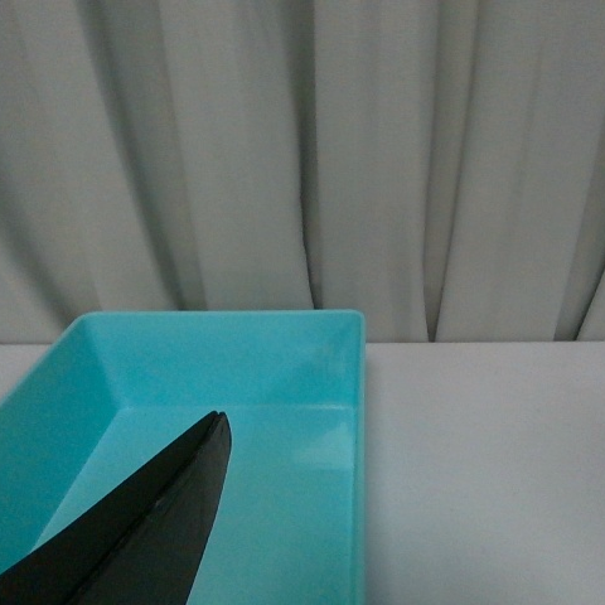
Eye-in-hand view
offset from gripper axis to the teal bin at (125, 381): 24 cm left and 21 cm down
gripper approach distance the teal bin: 28 cm
